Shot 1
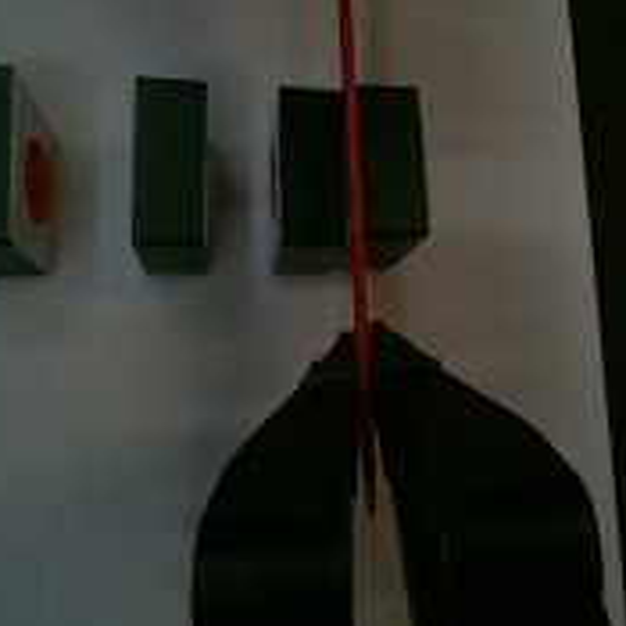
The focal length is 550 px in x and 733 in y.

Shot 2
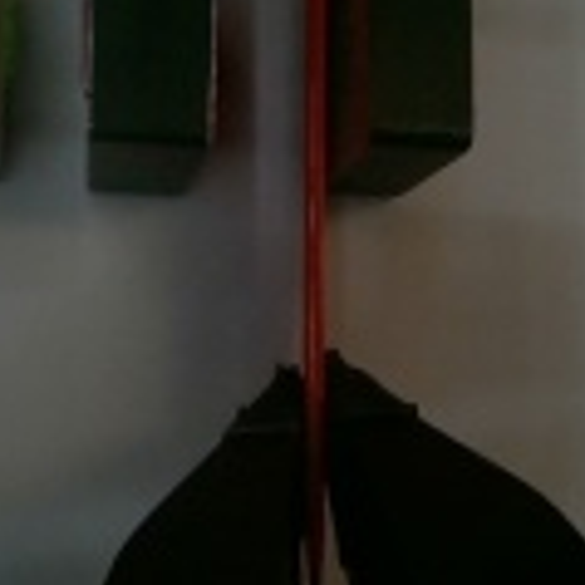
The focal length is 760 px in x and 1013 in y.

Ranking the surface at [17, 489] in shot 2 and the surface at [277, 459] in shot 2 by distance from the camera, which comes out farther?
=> The surface at [17, 489] in shot 2
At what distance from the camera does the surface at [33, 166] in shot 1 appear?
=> Roughly 141mm
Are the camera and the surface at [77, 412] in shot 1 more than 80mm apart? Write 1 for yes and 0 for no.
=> 1
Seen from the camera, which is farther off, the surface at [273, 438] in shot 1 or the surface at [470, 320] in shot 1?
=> The surface at [470, 320] in shot 1
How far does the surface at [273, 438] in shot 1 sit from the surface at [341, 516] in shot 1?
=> Roughly 22mm
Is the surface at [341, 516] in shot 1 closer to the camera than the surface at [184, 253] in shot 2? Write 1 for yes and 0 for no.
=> 1
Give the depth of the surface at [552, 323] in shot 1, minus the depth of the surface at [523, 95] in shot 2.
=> 24mm
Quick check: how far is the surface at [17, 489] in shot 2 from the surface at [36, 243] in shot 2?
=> Roughly 32mm
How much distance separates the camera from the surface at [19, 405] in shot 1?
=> Roughly 157mm
